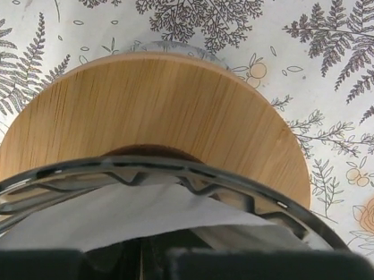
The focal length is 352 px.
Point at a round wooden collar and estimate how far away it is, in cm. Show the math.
Position in the image: (149, 105)
Edge pixels: (23, 110), (290, 128)
Apparent size = sqrt((290 - 23)^2 + (128 - 110)^2) = 268 px
Physical size: about 8.9 cm
Depth = focal length * physical size / apparent size = 352 * 8.9 / 268 = 11.7 cm
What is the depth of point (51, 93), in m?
0.12
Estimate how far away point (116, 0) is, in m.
0.20
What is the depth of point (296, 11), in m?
0.20
